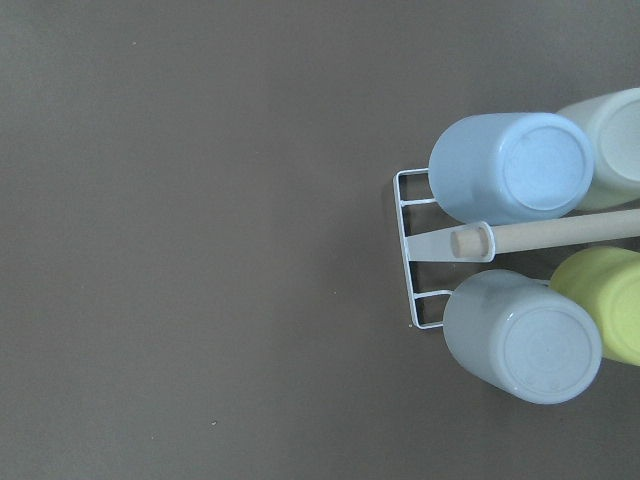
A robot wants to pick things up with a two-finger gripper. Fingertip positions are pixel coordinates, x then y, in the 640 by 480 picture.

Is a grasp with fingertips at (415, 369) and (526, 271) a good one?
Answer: No

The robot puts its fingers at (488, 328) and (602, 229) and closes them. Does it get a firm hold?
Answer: No

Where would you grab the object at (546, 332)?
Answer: [[493, 405], [536, 269]]

